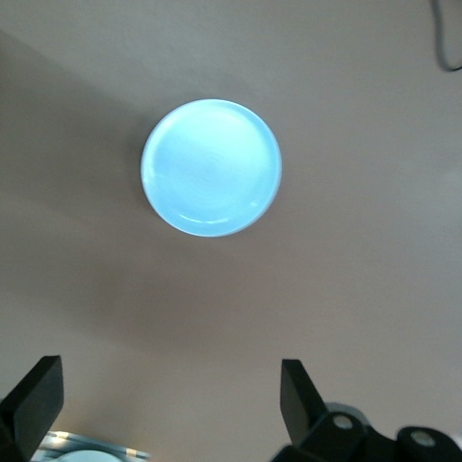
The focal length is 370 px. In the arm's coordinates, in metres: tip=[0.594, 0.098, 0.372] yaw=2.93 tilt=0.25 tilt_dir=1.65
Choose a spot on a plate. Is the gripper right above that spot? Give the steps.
Plate: at (211, 166)
Going straight down, the gripper lands at: (169, 183)
Error right in the picture ≈ 0.058 m
Error up in the picture ≈ 0.022 m
Picture right, in the arm's axes = (cos(yaw), sin(yaw)) = (cos(2.93), sin(2.93)) = (-0.978, 0.210)
Picture up, in the arm's axes = (-sin(yaw), cos(yaw)) = (-0.210, -0.978)
Move = error right × picture right + error up × picture up = 0.058 × (-0.978, 0.210) + 0.022 × (-0.210, -0.978) = (-0.061, -0.009) m
Goal = tip + move = (0.594, 0.098) + (-0.061, -0.009) = (0.533, 0.089) m
Distance to move = √((-0.061)² + (-0.009)²) = 0.062 m
Lined up (within 0.02 m)? 0.062 ≥ 0.02, so no
